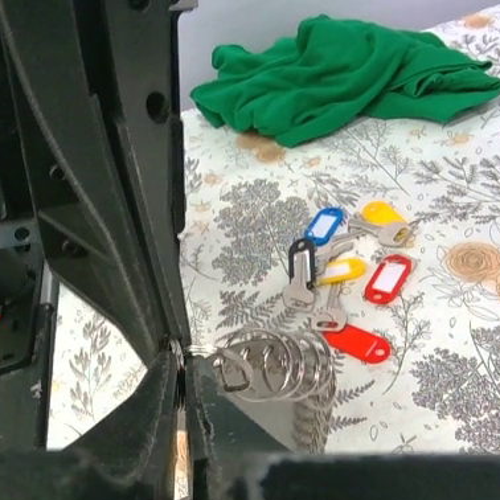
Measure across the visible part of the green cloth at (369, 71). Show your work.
Physical size ≈ 27.6 cm
Edges: (192, 99), (465, 56)
Size in pixels = √((465 - 192)² + (99 - 56)²) = 276 px
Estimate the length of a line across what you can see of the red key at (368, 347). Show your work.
Physical size ≈ 4.0 cm
Edges: (335, 332), (389, 356)
Size in pixels = √((389 - 335)² + (356 - 332)²) = 59 px
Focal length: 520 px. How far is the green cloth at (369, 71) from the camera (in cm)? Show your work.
Distance = focal length × physical size / size in pixels = 520 × 27.6 / 276 = 52.0 cm
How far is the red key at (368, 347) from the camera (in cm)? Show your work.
Distance = focal length × physical size / size in pixels = 520 × 4.0 / 59 = 35.3 cm
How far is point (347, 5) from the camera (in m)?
0.631
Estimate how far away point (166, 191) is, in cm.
16.0
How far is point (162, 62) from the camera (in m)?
0.162
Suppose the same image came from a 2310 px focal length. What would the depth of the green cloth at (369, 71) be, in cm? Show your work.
Distance = focal length × physical size / size in pixels = 2310 × 27.6 / 276 = 231.0 cm
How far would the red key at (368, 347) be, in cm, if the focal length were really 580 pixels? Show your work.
Distance = focal length × physical size / size in pixels = 580 × 4.0 / 59 = 39.3 cm
